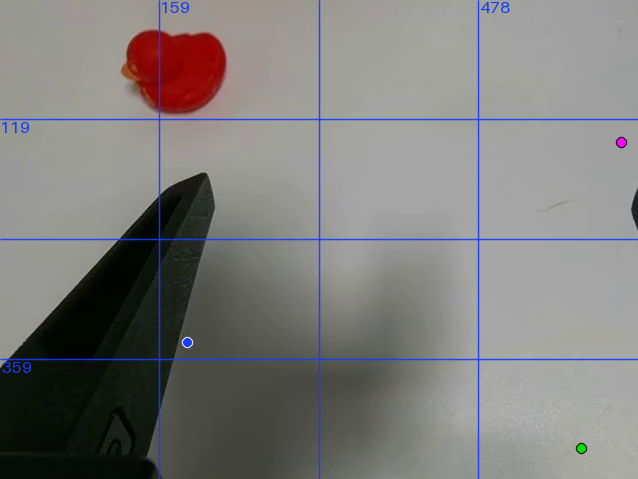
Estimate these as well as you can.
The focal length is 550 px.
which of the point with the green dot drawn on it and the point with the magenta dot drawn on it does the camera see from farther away The point with the magenta dot drawn on it
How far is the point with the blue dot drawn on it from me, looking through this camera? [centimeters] 26.8cm
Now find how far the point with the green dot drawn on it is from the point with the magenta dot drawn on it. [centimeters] 16.5cm
